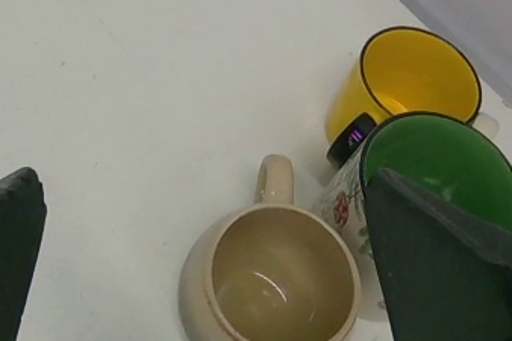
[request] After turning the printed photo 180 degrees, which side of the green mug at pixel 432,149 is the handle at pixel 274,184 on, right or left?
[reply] Right.
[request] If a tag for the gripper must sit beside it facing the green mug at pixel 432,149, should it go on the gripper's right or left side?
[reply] Right.
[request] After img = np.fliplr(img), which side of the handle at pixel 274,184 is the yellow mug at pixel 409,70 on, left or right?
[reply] Left.
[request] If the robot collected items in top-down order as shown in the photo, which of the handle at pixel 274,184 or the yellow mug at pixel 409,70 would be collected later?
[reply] The handle.
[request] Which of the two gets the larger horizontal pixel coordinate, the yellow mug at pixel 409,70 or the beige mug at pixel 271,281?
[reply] The yellow mug.
